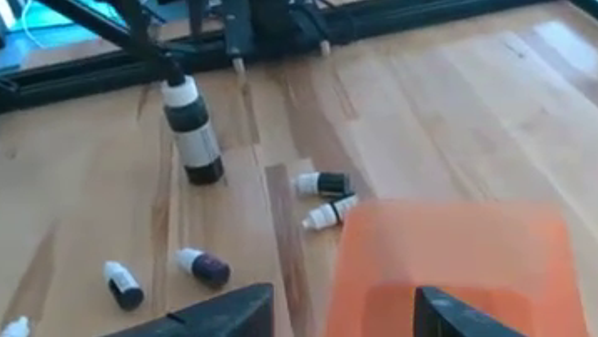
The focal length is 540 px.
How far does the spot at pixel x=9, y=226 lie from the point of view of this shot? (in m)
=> Approx. 0.476 m
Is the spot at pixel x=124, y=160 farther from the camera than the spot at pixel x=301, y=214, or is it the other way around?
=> The spot at pixel x=124, y=160
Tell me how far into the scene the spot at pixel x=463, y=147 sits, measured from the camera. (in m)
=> Approx. 0.474 m
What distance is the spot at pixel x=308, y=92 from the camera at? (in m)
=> Approx. 0.588 m
